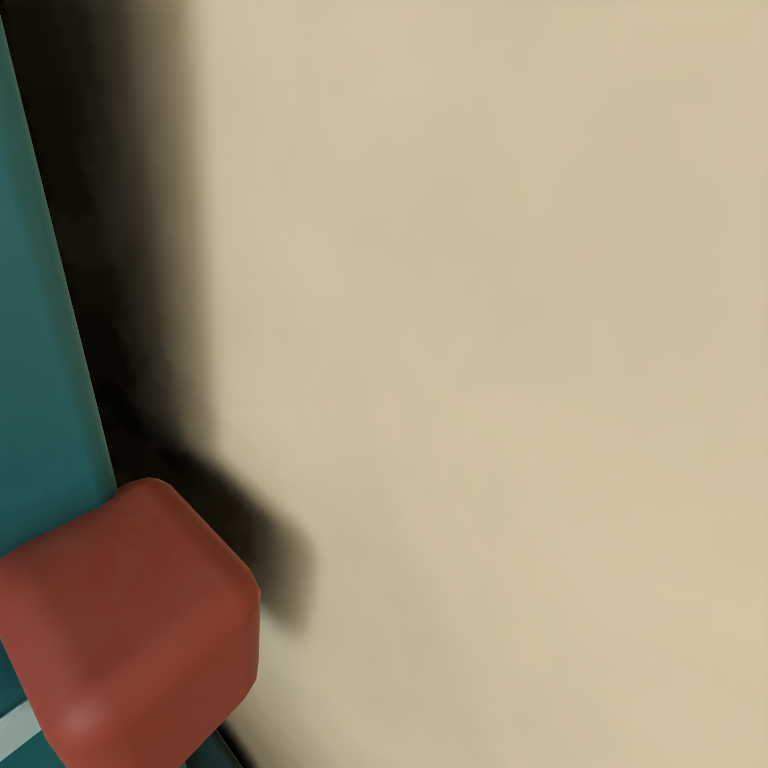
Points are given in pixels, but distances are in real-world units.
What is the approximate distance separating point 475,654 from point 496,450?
0.169 m

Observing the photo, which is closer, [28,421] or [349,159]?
[349,159]

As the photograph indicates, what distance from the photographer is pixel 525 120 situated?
15.6cm

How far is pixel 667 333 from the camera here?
0.491 feet

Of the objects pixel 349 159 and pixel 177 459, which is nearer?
pixel 349 159

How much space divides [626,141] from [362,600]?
1.196ft

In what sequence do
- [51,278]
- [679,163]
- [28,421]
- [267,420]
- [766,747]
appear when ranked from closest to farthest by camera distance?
1. [679,163]
2. [766,747]
3. [51,278]
4. [28,421]
5. [267,420]

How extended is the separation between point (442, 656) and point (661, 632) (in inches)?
6.72

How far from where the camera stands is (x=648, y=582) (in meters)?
0.185

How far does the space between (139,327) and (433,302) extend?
1.309 ft

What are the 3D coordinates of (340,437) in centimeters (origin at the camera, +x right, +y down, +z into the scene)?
(-3.2, 4.0, 29.3)

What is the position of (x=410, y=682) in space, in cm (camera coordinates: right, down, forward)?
(2.3, 26.2, 34.5)

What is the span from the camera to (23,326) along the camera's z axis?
22.9 cm

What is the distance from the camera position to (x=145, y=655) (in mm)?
245

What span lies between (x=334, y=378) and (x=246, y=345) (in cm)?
10.2

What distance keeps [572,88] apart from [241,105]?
0.200 meters

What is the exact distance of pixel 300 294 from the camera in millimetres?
269

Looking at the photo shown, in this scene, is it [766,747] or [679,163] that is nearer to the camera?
[679,163]

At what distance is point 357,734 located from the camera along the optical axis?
1.482 feet

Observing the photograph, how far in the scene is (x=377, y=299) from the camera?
9.04 inches

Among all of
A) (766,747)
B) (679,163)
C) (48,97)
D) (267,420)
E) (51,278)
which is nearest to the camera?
(679,163)

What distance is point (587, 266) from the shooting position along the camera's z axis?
0.159 meters

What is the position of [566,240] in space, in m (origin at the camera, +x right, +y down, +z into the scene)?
(0.075, -0.059, 0.160)
